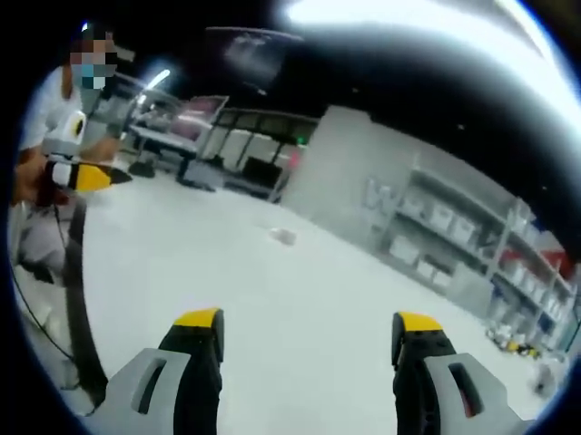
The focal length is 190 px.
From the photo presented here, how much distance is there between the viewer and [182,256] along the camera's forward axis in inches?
8.75

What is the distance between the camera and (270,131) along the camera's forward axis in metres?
4.17

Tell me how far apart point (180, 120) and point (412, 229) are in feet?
10.33

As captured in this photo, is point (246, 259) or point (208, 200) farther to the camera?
point (208, 200)

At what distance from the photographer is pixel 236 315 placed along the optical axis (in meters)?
0.18

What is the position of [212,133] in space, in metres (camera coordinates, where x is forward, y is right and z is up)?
(4.756, -2.611, 2.692)

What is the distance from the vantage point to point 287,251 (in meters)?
0.47

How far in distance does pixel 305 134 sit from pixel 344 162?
3.992ft

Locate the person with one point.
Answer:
(40, 114)

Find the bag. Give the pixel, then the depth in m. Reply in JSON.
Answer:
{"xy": [283, 236], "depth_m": 0.541}

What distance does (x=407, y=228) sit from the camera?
2723mm

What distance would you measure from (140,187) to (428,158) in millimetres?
3807

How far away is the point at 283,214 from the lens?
3.411 feet

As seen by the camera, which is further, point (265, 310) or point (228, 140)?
point (228, 140)

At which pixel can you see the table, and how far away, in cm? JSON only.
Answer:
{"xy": [300, 299], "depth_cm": 27.6}

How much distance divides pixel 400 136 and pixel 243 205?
3431 millimetres

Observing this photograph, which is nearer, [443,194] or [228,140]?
[443,194]

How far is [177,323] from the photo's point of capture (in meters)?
0.08

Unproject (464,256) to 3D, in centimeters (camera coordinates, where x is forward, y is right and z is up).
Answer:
(233.4, 275.3, -53.1)

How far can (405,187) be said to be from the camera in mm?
2779
